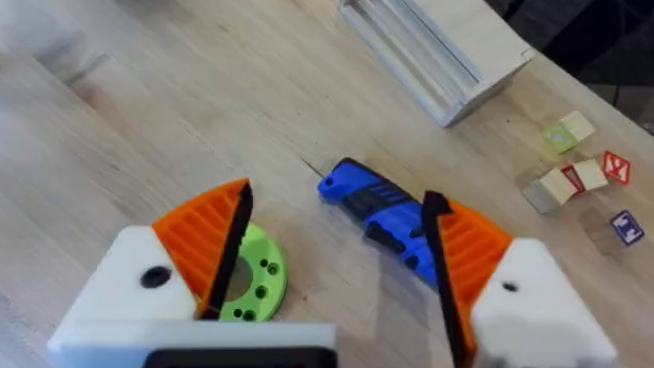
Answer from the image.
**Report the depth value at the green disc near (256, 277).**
29.4 centimetres

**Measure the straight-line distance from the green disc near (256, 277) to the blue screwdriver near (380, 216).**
10.8 centimetres

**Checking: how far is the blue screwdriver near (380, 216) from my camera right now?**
31.4 centimetres

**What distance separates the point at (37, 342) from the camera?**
27.3 centimetres

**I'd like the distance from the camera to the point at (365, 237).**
34.4 centimetres

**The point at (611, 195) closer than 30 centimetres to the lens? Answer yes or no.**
No

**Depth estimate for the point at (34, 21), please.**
35.9 centimetres

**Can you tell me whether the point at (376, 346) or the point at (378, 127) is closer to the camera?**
The point at (376, 346)

